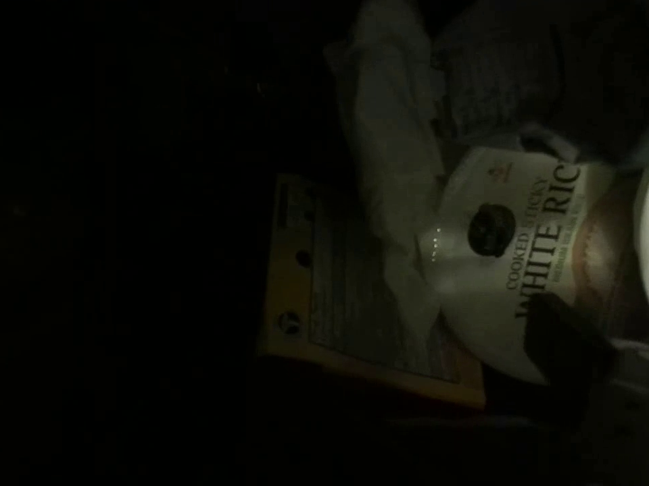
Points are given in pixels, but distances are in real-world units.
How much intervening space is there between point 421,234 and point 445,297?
0.031 m

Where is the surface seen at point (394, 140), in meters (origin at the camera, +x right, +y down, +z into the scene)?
(0.026, -0.038, 0.185)

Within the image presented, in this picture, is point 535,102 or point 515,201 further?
point 515,201

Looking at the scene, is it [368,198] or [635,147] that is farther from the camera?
[368,198]

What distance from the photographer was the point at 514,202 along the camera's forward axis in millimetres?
210

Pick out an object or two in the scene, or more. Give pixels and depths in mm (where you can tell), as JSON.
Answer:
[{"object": "yellow-edged box", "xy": [334, 283]}, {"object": "white rice bowl", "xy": [490, 291], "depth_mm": 218}, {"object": "dark block", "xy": [567, 338]}, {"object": "pale crumpled strip", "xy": [395, 142], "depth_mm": 186}]

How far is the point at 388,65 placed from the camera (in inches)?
6.98

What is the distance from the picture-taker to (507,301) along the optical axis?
8.70 inches

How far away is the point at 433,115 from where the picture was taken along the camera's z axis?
18.7cm

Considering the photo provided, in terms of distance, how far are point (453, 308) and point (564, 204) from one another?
0.208ft

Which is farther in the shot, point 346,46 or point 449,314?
point 449,314

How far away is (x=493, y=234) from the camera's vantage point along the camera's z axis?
21.2 cm

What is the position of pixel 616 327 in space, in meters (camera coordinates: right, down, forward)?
(0.129, 0.038, 0.225)

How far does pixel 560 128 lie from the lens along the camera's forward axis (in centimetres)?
15.9

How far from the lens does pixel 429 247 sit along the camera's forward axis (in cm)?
20.7

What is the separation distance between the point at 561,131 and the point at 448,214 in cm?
5.6

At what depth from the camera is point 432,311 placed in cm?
21.0

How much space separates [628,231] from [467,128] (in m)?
0.088
